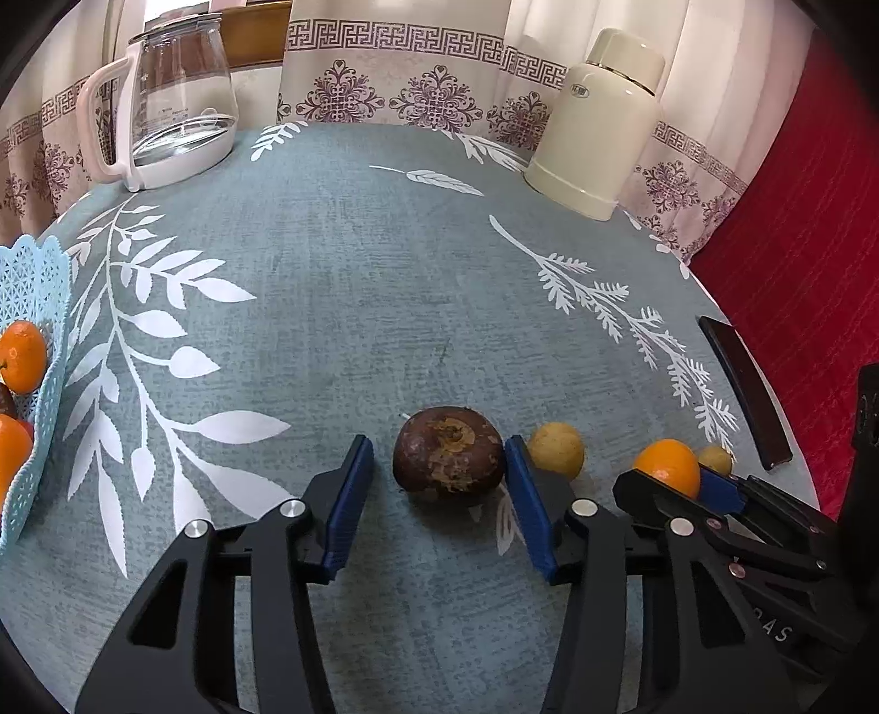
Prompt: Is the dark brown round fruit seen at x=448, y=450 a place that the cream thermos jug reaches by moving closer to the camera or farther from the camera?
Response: closer

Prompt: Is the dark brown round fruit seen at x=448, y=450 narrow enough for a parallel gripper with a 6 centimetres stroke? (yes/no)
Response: Yes.

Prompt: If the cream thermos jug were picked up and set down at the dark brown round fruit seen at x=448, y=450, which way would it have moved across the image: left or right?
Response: left

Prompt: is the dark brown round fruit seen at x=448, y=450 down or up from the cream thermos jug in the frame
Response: down

